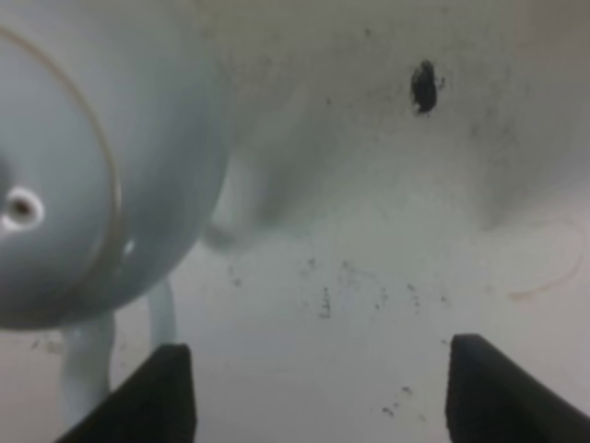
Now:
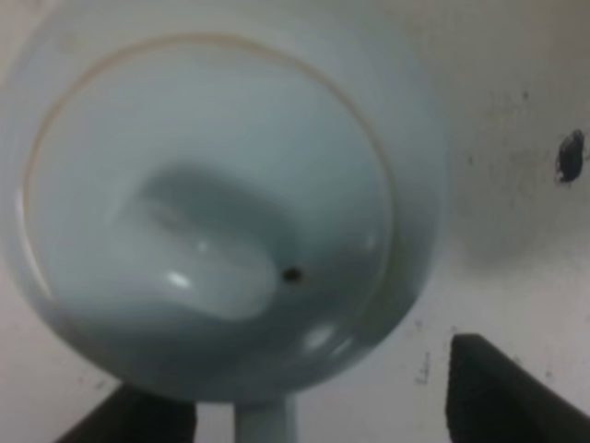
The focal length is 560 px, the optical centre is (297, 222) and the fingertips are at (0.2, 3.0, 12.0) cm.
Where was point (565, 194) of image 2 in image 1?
[425, 121]
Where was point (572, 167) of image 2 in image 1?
[427, 97]
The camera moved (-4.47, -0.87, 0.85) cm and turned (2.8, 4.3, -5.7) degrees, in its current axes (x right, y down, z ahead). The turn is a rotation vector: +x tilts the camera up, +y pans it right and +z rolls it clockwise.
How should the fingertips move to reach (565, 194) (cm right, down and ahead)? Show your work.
Same point in image 1: (425, 121)
Lens distortion: small
Without the rotation = (425, 121) rotated by (-2.8, -4.3, 5.7) degrees = (389, 161)
Disparity in x = 389 - 565 = -176 px
Pixels from centre = 389 - 297 = 92 px
Depth = (focal length · move right - pixels from centre · move ahead) / disparity = (560 · (-4.47) - 92 · 0.85) / (-176) = (-2503.2 - 78.2) / (-176) = -2581.4 / (-176) = 14.7 cm
Right of the camera = (x - centre x) · depth / focal length = (565 - 297) · 14.7 / 560 = 7.0 cm
Down from the camera = (y - centre y) · depth / focal length = (194 - 222) · 14.7 / 560 = -0.7 cm
Offset = (right, down, depth) - fingertips = (7.0, -0.7, 14.7) - (0.2, 3.0, 12.0) = (6.8, -3.7, 2.7) cm
Between the fingers? no
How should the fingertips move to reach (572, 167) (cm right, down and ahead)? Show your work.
Same point in image 1: (427, 97)
Lens distortion: small
Without the rotation = (427, 97) rotated by (-2.8, -4.3, 5.7) degrees = (393, 138)
Disparity in x = 393 - 572 = -179 px
Pixels from centre = 393 - 297 = 96 px
Depth = (focal length · move right - pixels from centre · move ahead) / disparity = (560 · (-4.47) - 96 · 0.85) / (-179) = (-2503.2 - 81.6) / (-179) = -2584.8 / (-179) = 14.4 cm
Right of the camera = (x - centre x) · depth / focal length = (572 - 297) · 14.4 / 560 = 7.1 cm
Down from the camera = (y - centre y) · depth / focal length = (167 - 222) · 14.4 / 560 = -1.4 cm
Offset = (right, down, depth) - fingertips = (7.1, -1.4, 14.4) - (0.2, 3.0, 12.0) = (6.9, -4.4, 2.4) cm
Between the fingers? no
